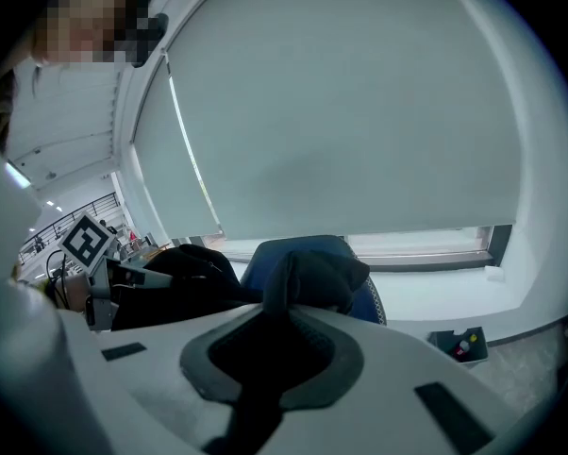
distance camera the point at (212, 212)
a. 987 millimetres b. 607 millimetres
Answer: a
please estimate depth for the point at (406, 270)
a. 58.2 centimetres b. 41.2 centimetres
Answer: a
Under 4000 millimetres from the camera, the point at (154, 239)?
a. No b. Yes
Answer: b
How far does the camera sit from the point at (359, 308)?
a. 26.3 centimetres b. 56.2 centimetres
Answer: a
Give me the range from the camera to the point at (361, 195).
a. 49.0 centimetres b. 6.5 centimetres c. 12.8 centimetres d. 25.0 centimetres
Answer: a
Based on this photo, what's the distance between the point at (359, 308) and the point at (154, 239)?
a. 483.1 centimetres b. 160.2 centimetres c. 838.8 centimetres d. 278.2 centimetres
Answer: d
